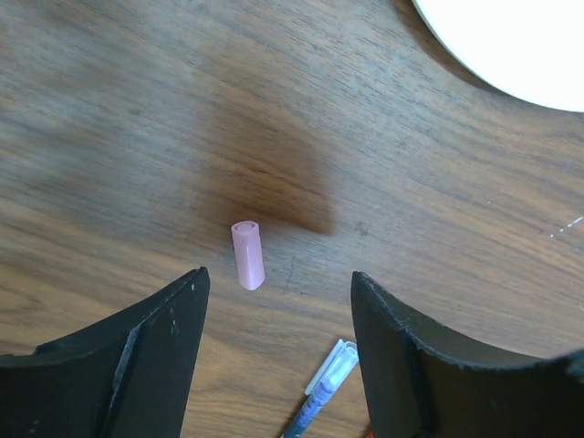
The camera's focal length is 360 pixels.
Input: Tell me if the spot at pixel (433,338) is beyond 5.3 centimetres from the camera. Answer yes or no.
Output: yes
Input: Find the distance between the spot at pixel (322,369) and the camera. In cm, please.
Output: 20.5
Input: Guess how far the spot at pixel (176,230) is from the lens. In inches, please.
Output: 6.4
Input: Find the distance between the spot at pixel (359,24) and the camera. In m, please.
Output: 0.134
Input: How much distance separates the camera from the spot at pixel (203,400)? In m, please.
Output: 0.209
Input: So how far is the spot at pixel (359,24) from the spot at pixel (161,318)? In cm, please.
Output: 12.4
